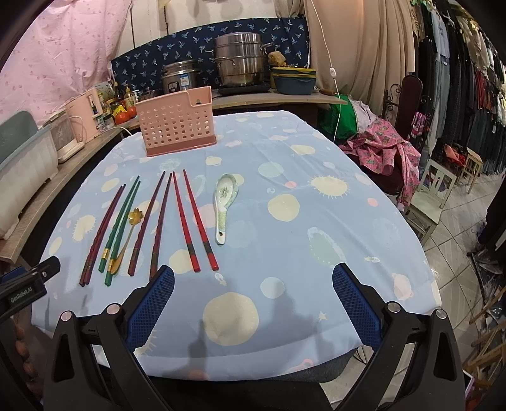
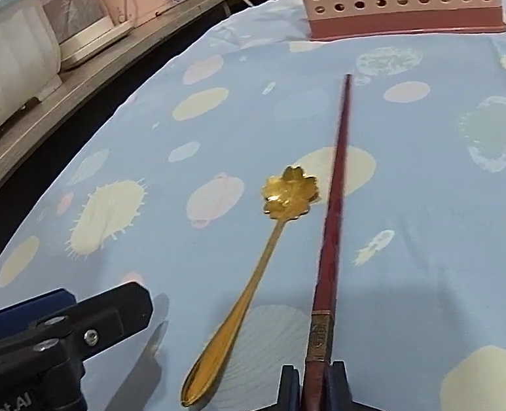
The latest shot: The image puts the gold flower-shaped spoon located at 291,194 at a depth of 18.7 cm.
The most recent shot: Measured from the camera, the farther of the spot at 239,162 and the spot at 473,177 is the spot at 239,162.
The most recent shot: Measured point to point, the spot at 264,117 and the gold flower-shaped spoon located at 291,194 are 10.8 cm apart.
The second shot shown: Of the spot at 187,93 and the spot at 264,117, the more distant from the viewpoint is the spot at 187,93.
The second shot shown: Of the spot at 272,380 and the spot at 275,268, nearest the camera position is the spot at 272,380.
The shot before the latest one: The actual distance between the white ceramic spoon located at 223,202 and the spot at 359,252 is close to 20.1 cm.
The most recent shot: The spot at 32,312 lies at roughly 15.5 cm from the camera.
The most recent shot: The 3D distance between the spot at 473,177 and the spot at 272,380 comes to 12.3 cm.
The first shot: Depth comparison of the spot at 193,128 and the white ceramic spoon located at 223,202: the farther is the spot at 193,128.
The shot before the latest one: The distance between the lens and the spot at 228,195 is 30.1 cm.
